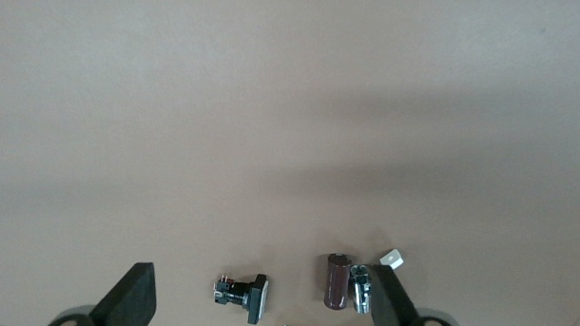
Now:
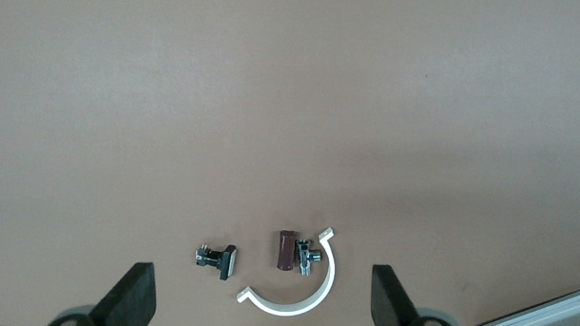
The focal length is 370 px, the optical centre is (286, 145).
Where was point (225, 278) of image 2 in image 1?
[255, 321]
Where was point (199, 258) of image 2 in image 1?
[218, 295]
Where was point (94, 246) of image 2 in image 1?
[78, 281]
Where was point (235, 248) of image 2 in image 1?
[266, 279]
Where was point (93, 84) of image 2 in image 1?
[54, 60]
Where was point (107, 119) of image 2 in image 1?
[79, 110]
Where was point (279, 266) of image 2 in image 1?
[326, 302]
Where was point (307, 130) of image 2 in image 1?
[364, 116]
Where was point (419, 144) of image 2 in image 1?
[524, 131]
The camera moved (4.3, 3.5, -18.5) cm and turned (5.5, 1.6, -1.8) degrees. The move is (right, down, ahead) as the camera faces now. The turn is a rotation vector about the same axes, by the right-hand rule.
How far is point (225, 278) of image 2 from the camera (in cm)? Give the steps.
In image 1: (255, 321)
Lens distortion: small
Corrected for the turn = (255, 321) rotated by (-5.5, -1.6, 1.8) degrees = (236, 366)
Disparity in y = 366 − 278 = 88 px
Pixels from centre = 366 − 145 = 221 px
Depth = (focal length × move down − pixels from centre × move ahead) / disparity = (370 × 3.5 − 221 × (-18.5)) / 88 = (1295 − (-4088.5)) / 88 = 5383.5 / 88 = 61.2 cm
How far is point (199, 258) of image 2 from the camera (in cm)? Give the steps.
In image 1: (218, 295)
Lens distortion: small
Corrected for the turn = (218, 295) rotated by (-5.5, -1.6, 1.8) degrees = (198, 337)
Disparity in y = 337 − 258 = 79 px
Pixels from centre = 337 − 145 = 192 px
Depth = (focal length × move down − pixels from centre × move ahead) / disparity = (370 × 3.5 − 192 × (-18.5)) / 79 = (1295 − (-3552)) / 79 = 4847 / 79 = 61.4 cm
